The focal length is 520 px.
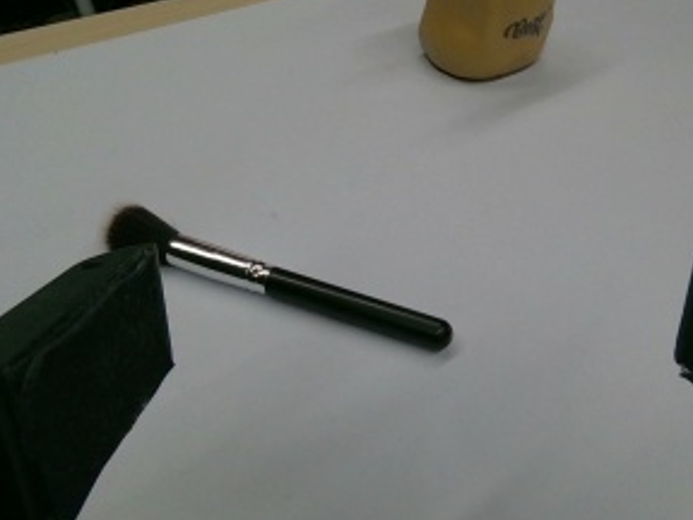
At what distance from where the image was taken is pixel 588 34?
371 millimetres

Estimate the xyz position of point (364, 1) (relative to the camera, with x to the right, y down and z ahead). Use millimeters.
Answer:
(15, -206, 413)

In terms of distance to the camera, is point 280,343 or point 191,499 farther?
point 280,343

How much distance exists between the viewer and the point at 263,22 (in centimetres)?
38.8

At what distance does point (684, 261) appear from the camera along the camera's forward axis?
0.705 feet

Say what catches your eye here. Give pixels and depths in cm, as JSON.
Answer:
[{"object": "brush", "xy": [287, 285], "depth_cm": 20.1}, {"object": "pouch", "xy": [487, 22], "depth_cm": 29.5}]

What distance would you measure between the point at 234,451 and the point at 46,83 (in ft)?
0.895

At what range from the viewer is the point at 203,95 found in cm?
31.5

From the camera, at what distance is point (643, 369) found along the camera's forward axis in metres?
0.179

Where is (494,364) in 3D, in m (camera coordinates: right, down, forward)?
(0.053, 0.037, 0.183)

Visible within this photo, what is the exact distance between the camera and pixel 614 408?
0.170 m

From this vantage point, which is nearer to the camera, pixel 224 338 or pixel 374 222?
pixel 224 338

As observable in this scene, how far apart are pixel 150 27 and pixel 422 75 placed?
22.8 cm

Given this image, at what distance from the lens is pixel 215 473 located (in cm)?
16.0

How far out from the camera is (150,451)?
16.5 cm

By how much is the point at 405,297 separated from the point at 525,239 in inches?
2.54

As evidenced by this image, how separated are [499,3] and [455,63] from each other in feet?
0.141

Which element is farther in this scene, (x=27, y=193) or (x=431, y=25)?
(x=431, y=25)
